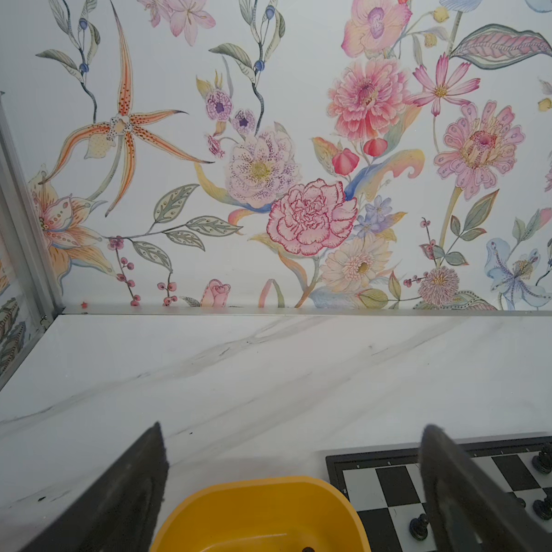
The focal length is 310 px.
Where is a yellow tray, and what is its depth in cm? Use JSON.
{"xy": [284, 514], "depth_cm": 28.4}
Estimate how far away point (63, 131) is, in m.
0.428
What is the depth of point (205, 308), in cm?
58.5
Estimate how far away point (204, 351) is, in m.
0.472
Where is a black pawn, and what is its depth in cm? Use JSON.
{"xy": [419, 524], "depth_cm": 28.4}
